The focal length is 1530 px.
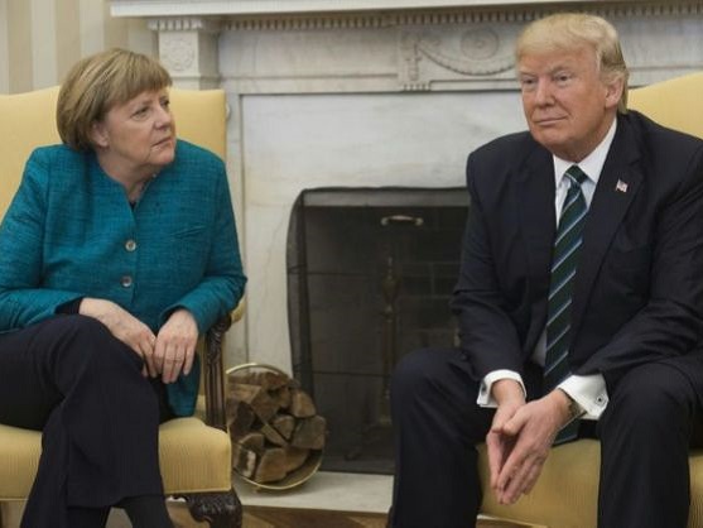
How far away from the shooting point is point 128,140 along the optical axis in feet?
9.18

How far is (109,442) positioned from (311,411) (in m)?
1.44

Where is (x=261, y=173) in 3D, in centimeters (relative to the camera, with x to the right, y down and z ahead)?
(-25, -25, 428)

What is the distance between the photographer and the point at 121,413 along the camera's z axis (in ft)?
8.41

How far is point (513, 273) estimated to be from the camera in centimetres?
264

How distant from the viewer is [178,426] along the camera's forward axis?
106 inches

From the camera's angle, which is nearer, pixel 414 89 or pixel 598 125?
pixel 598 125

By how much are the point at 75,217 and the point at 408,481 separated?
0.81 meters

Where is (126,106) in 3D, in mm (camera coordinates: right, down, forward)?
(-410, -287, 2796)

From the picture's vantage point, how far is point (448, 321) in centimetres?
422

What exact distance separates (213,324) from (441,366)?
48cm

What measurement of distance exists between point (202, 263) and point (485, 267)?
1.80 ft

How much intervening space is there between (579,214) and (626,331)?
0.75ft

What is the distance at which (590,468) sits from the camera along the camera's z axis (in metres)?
2.41

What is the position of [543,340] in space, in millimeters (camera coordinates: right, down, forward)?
(328, 131, 2625)

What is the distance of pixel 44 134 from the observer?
3.21 meters

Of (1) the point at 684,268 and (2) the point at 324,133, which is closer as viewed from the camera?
(1) the point at 684,268

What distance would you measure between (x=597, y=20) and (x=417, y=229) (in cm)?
168

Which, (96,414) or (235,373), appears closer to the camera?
(96,414)

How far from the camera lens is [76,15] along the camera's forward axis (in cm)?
432

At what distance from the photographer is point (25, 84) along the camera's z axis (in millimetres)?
4362
